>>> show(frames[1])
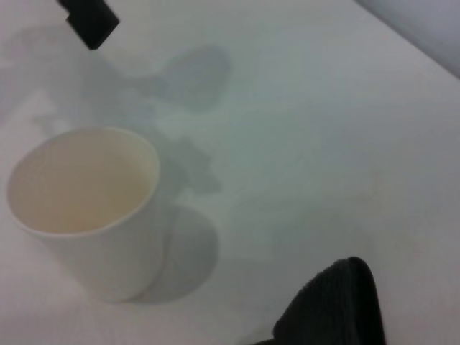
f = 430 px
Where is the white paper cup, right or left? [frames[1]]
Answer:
left
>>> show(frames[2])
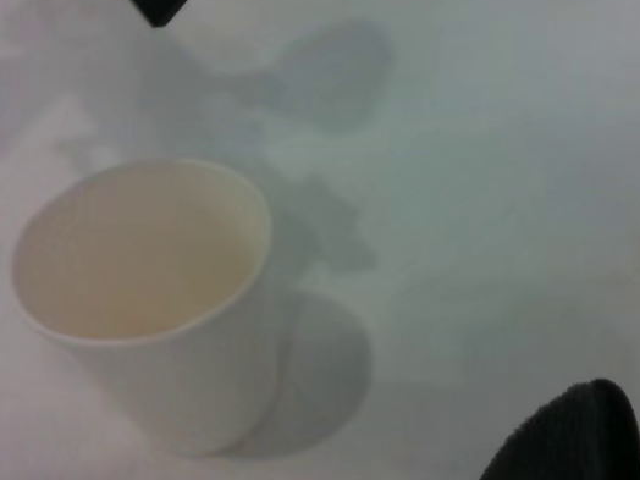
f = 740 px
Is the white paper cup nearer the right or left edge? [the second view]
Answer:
left
